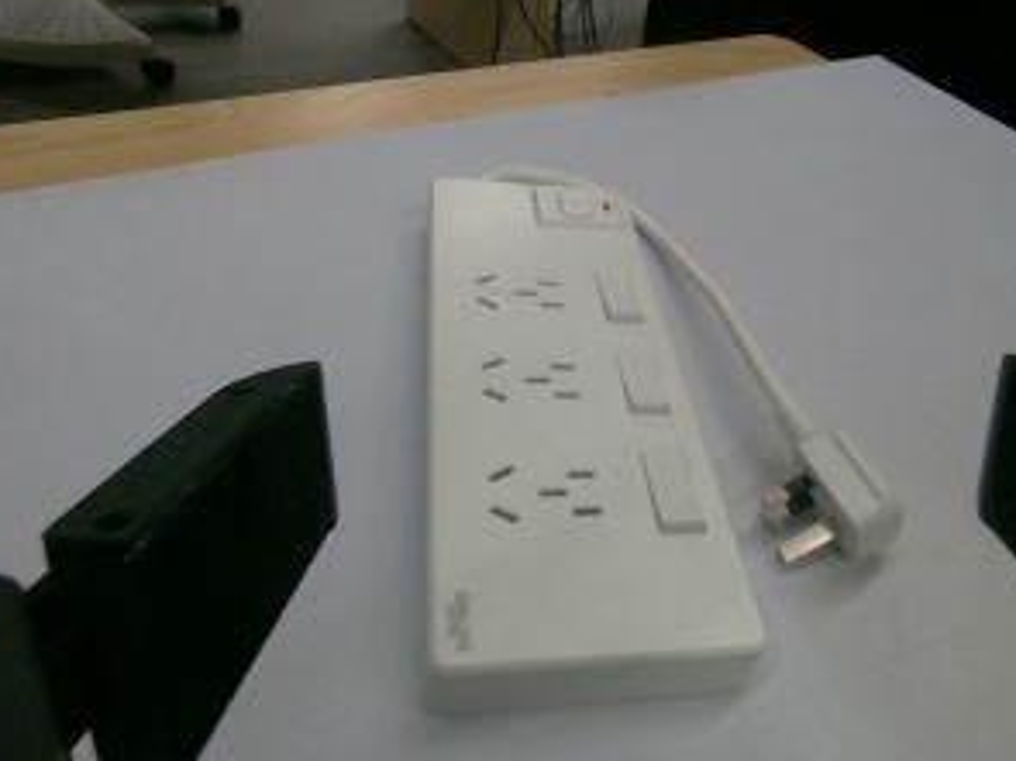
### For a 0.04 m opening, is the power strip at (590, 604) narrow enough? Write 1 for yes and 0 for no.
0

### closer one? the power strip at (590, 604) / the plug at (838, 490)
The power strip.

